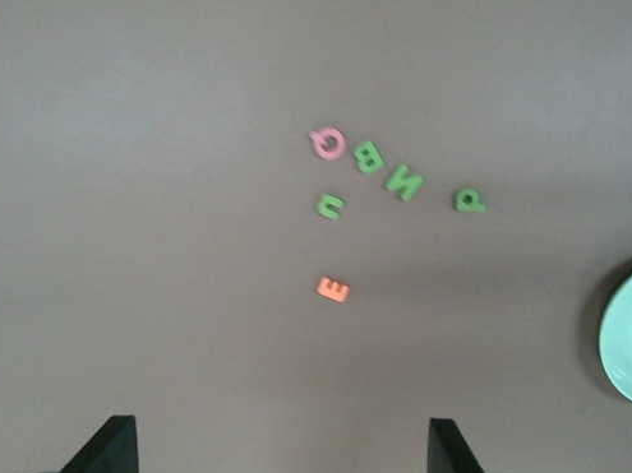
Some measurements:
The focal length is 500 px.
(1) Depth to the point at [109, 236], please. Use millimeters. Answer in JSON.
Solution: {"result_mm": 571}
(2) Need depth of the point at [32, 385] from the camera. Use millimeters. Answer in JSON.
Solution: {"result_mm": 603}
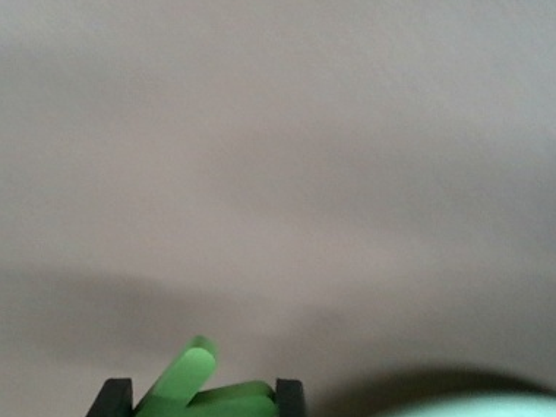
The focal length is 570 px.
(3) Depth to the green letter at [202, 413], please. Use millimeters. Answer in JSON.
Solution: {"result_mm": 148}
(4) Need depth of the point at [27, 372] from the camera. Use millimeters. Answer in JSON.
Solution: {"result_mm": 214}
